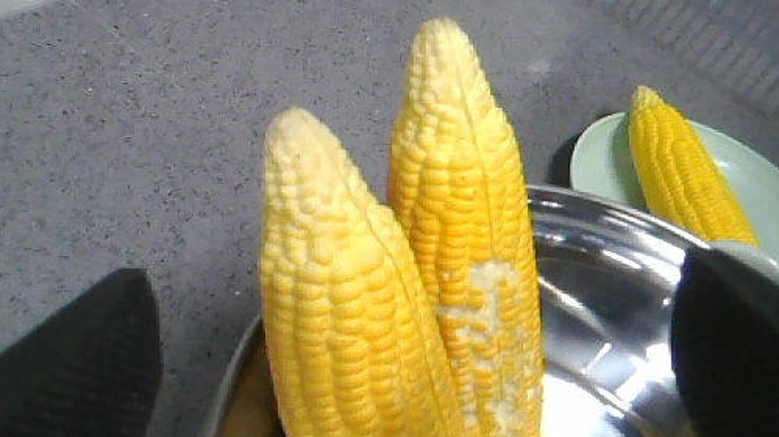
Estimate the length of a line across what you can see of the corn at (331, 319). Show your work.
Actual span ≈ 4.1 cm
Endpoints: (265, 337), (425, 295)
Apparent span = √((425 - 265)² + (337 - 295)²) = 165 px
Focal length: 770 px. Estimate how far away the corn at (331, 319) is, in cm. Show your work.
Distance = focal length × actual span / apparent span = 770 × 4.1 / 165 = 19.1 cm
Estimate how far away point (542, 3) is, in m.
0.69
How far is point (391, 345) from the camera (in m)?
0.19
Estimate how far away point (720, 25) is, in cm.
76.8
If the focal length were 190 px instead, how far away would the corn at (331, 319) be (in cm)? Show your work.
Distance = focal length × actual span / apparent span = 190 × 4.1 / 165 = 4.7 cm
